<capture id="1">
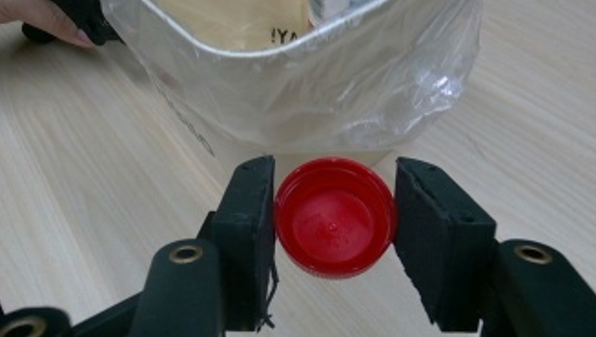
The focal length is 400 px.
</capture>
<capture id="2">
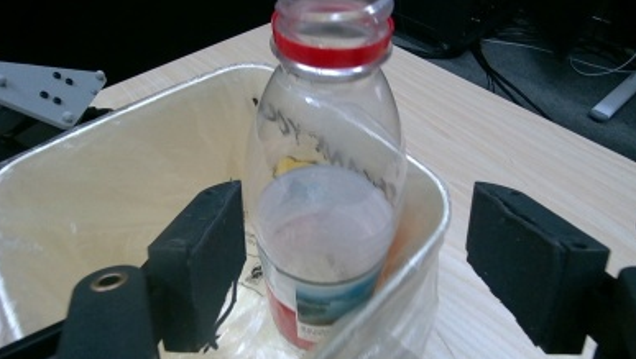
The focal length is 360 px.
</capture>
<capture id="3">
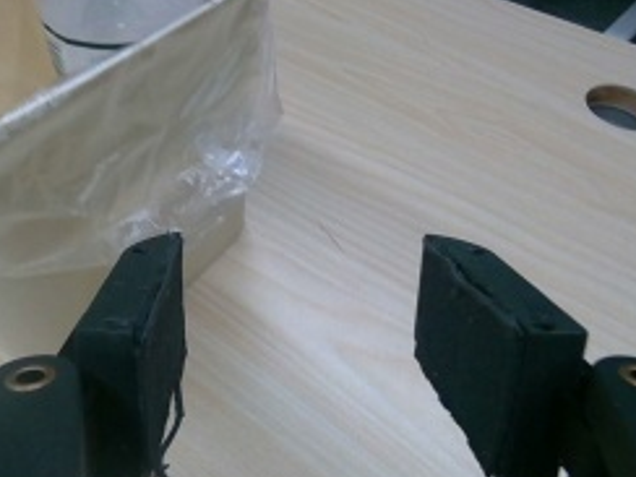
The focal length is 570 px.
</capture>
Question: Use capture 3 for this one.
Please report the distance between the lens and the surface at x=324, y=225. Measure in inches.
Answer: 12.3 inches.

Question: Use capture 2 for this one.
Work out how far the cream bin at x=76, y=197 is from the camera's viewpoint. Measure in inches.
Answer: 7.4 inches.

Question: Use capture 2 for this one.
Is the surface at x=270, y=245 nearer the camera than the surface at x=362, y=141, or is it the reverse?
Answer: The surface at x=362, y=141.

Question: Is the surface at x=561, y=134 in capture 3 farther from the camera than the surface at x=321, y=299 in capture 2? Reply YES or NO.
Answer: YES.

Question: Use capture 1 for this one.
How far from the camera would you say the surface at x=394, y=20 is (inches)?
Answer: 5.9 inches.

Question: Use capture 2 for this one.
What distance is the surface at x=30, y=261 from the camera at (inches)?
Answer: 5.9 inches.

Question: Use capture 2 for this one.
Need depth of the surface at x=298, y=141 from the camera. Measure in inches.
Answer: 4.4 inches.

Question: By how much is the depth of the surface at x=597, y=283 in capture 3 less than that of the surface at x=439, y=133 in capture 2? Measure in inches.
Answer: 3.4 inches.

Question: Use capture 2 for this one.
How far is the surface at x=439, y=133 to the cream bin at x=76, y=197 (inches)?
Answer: 13.3 inches.

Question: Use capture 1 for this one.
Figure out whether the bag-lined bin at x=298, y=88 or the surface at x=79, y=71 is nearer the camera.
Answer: The bag-lined bin at x=298, y=88.

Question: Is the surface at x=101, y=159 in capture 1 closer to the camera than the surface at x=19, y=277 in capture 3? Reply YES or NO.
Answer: NO.

